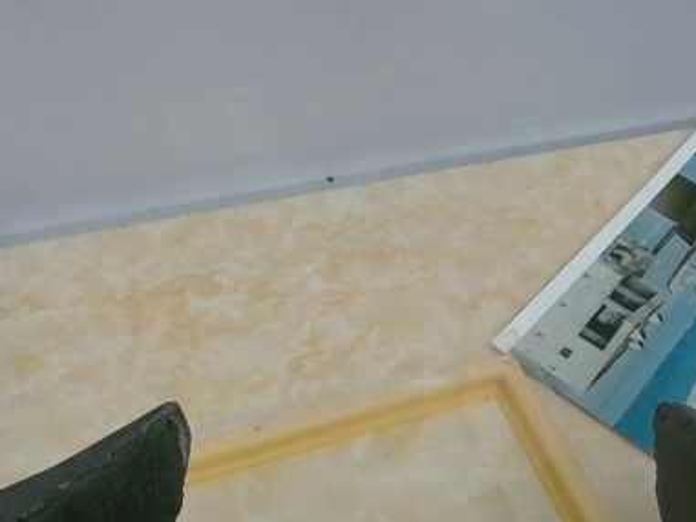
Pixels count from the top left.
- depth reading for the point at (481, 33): 680 mm
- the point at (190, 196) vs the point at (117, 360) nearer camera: the point at (117, 360)
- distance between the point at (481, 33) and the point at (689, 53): 245 mm
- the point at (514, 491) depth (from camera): 509 mm
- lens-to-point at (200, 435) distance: 533 mm
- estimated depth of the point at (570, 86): 755 mm
